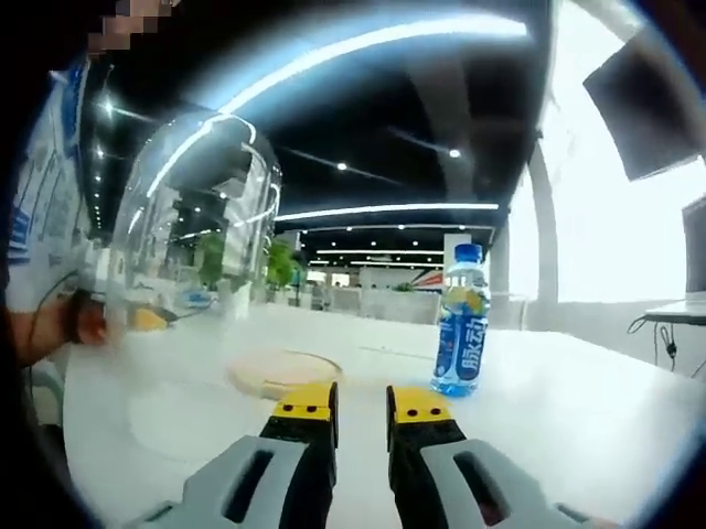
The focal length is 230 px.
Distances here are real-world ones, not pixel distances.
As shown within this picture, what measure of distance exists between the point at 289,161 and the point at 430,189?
236.3 cm

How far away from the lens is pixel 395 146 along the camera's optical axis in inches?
111.48

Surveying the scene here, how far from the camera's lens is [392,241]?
4902mm

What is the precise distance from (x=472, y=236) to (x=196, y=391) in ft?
17.146

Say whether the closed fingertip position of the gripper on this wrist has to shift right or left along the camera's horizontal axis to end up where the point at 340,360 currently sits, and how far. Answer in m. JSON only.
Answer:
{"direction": "left", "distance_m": 0.053}

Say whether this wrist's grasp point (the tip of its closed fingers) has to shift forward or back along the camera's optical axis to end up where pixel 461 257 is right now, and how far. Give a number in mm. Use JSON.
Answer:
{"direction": "forward", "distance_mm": 172}

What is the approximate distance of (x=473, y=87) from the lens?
1.676 metres

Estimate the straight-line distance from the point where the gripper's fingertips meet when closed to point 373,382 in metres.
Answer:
0.217

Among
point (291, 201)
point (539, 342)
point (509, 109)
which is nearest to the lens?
point (539, 342)

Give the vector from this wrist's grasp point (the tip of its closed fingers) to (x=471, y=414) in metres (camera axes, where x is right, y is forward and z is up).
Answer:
(0.112, 0.078, -0.107)

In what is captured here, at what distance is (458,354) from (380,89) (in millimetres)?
2628

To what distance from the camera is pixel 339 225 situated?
511.9 cm

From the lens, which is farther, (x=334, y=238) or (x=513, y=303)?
(x=334, y=238)

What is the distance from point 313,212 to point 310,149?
1823 millimetres

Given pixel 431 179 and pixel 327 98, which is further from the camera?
pixel 431 179

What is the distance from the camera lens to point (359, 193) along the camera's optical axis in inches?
159.74

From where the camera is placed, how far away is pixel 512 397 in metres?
0.233

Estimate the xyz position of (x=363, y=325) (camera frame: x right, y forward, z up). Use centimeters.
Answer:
(0.5, 92.2, -22.1)

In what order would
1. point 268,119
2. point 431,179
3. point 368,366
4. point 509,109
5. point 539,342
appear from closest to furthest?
point 368,366, point 539,342, point 509,109, point 268,119, point 431,179

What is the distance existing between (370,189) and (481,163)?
1.931 m

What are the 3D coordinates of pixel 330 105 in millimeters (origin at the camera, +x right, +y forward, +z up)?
(-365, 2171, 1900)

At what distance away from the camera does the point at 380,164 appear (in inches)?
127.61

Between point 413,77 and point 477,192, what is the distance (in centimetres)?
243.3

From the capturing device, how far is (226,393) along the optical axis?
0.204 metres

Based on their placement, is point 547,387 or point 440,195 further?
point 440,195

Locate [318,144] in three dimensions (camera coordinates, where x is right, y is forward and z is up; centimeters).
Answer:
(-60.9, 286.2, 174.5)

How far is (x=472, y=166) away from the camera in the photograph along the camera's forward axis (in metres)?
2.990
